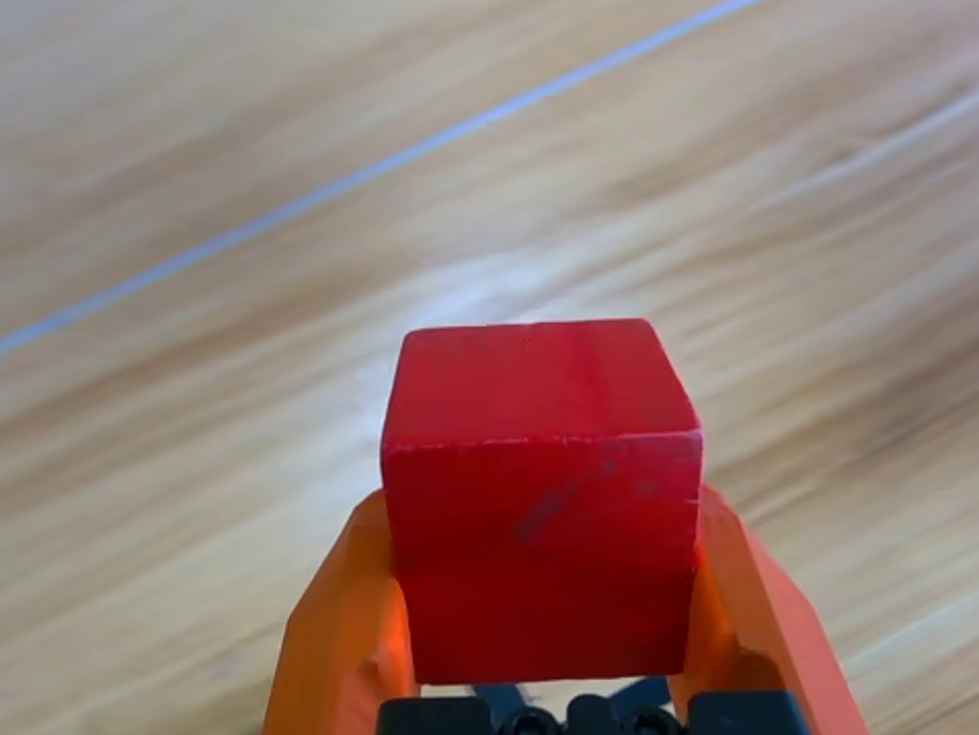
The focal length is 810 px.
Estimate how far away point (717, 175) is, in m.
0.292
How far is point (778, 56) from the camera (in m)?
0.284
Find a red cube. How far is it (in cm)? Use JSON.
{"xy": [542, 446], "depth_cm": 10.1}
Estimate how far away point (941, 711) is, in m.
0.403
